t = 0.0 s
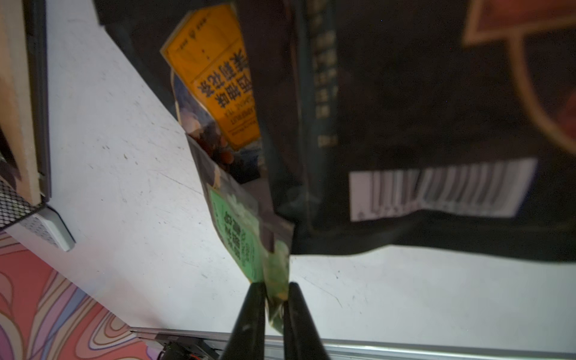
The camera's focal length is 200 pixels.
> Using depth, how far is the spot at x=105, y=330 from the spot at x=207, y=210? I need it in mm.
694
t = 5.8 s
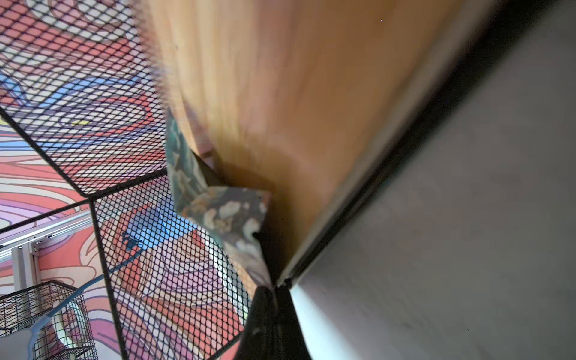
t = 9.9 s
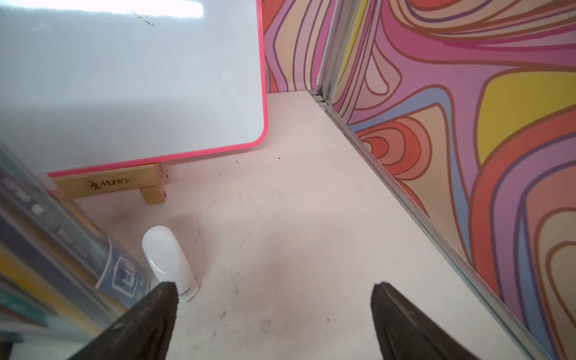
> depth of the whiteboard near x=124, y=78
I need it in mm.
185
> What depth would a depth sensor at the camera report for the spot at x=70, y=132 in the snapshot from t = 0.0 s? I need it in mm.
156
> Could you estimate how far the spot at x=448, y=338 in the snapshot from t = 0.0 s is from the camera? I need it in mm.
126
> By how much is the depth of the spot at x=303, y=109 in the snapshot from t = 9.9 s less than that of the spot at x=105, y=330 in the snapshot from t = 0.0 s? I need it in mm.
127
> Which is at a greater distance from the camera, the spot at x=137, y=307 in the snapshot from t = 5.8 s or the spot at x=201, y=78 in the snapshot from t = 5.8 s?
spot at x=137, y=307 in the snapshot from t = 5.8 s
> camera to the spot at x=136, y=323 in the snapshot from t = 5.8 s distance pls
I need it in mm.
464
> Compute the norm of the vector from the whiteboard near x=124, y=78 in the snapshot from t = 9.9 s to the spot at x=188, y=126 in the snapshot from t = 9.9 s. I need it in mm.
64
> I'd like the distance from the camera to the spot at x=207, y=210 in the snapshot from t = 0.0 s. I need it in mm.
145
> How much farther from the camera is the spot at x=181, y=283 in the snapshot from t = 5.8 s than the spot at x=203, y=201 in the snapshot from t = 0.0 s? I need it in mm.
397
